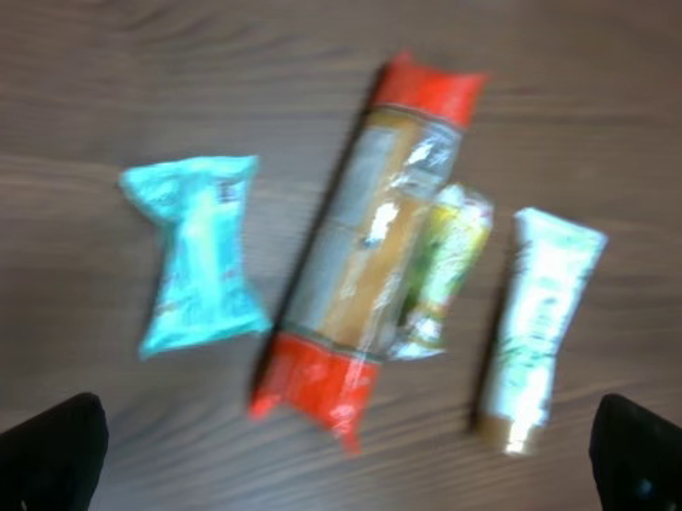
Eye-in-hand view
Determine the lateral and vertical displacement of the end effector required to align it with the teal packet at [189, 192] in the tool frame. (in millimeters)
left by 98, then down by 22
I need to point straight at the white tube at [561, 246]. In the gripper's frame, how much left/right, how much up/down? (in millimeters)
right by 196, then down by 99
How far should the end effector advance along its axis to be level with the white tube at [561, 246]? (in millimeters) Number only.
300
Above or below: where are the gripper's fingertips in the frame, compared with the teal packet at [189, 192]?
Below.
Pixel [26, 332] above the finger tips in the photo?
Yes.
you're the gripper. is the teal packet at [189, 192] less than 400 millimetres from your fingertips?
Yes.
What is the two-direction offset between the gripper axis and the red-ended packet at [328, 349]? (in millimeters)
left by 8, then down by 120
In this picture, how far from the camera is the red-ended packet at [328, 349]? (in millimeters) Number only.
310
